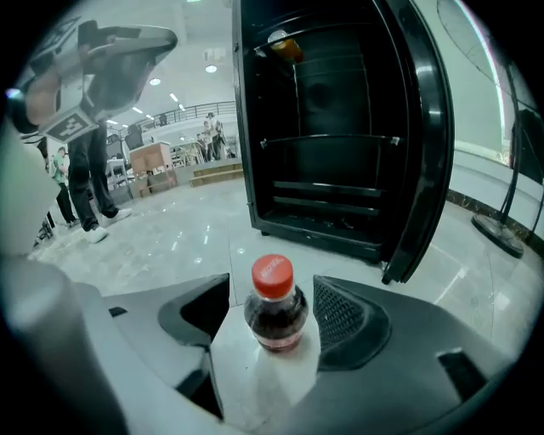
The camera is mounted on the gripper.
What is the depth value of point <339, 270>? 24.1 cm
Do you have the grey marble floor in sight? yes
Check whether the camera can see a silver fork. no
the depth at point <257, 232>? 41.8 cm
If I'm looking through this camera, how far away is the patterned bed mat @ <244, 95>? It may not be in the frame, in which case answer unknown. unknown
